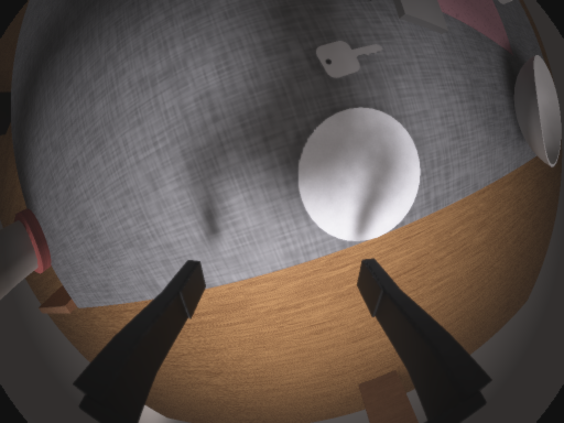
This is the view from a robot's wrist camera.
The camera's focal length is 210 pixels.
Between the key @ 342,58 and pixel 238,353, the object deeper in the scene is pixel 238,353.
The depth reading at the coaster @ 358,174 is 0.12 m.
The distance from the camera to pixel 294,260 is 0.14 m.
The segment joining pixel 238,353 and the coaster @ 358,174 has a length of 1.78 m.
